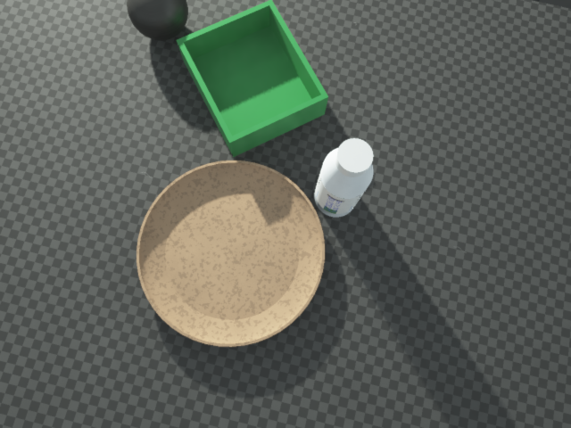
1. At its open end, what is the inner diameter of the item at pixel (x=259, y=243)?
187 mm
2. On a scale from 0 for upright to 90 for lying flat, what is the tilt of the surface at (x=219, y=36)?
0°
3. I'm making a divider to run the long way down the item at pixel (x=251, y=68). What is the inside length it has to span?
123 mm
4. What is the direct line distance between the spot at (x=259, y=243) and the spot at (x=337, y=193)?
113 mm
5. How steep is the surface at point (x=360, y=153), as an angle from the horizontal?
0°
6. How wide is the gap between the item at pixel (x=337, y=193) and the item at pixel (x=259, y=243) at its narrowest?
8 mm
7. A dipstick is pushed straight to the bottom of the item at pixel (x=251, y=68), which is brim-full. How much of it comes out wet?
36 mm
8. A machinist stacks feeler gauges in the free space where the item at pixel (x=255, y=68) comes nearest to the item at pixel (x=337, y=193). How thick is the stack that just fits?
69 mm
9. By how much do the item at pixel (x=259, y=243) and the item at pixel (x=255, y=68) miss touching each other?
11 mm
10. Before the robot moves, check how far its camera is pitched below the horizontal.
76°
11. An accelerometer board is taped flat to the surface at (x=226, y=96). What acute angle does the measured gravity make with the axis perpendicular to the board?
0°
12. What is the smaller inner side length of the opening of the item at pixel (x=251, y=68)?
105 mm
